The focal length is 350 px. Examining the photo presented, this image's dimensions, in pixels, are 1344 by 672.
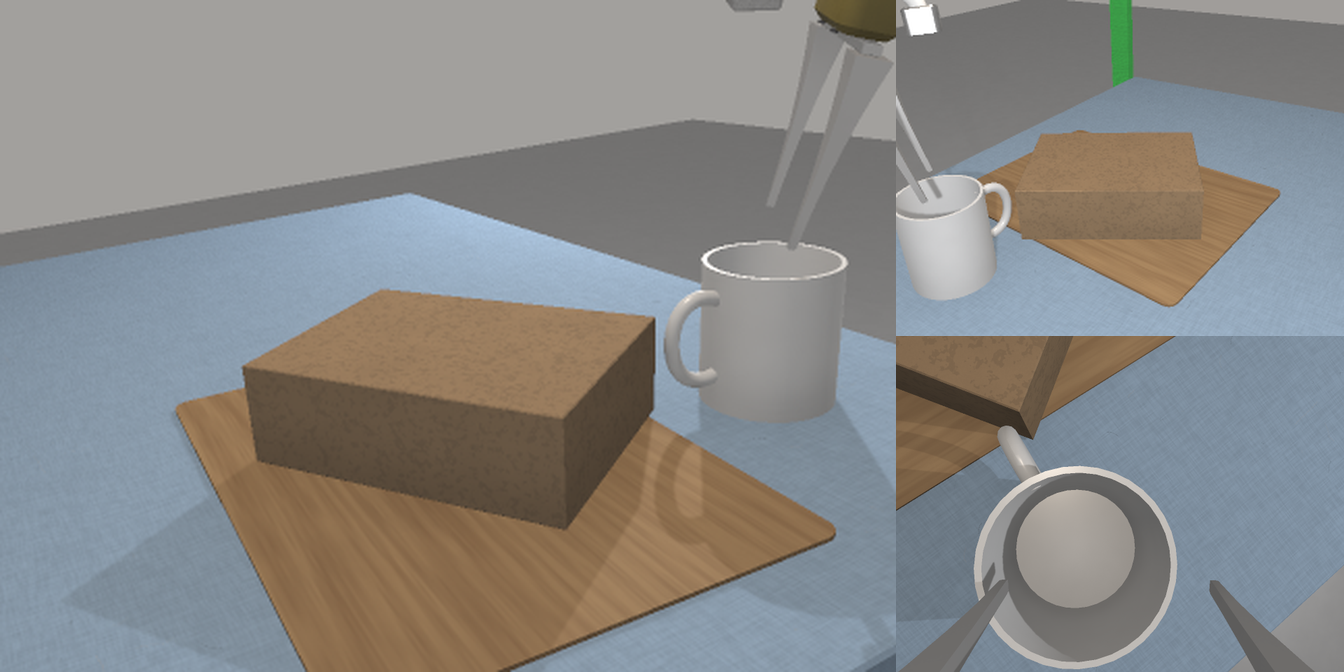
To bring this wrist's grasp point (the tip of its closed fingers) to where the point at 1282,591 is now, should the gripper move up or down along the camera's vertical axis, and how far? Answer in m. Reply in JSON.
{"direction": "down", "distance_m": 0.035}

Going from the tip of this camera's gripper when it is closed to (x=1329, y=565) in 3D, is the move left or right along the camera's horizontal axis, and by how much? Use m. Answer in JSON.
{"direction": "right", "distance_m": 0.168}

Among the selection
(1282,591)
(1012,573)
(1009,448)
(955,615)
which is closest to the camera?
(1009,448)

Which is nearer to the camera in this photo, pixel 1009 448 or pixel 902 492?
pixel 1009 448

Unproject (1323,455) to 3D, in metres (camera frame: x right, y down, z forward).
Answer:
(0.161, -0.039, 0.274)

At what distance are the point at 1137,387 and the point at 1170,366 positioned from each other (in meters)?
0.031

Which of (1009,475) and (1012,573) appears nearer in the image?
(1012,573)

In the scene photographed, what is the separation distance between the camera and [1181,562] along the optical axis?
25.5 centimetres

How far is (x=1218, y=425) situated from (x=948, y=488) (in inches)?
7.85

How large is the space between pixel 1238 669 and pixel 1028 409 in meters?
0.998

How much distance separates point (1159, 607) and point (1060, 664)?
0.162 ft

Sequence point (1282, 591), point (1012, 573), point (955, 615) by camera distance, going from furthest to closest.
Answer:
point (1282, 591) → point (955, 615) → point (1012, 573)

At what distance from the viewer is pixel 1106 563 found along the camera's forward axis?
0.798 ft

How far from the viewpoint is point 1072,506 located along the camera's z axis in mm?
242

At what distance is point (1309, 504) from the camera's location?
271mm

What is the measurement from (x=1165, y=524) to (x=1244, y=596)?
14.1 cm

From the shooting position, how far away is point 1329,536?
27.2cm

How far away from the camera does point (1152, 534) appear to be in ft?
0.608

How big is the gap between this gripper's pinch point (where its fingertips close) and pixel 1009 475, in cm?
14.0

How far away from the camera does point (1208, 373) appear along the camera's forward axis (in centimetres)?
26.4

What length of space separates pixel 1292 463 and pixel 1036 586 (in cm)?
21.4

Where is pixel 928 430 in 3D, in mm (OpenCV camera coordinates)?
(-129, -49, 232)

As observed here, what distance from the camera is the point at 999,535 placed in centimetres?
17.2

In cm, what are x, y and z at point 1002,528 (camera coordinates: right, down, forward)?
(-5.9, 1.2, 17.3)

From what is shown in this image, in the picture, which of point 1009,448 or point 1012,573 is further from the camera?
point 1012,573

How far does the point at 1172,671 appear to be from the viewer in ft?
0.822

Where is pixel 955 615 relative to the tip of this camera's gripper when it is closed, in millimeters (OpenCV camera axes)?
(-106, 43, 99)
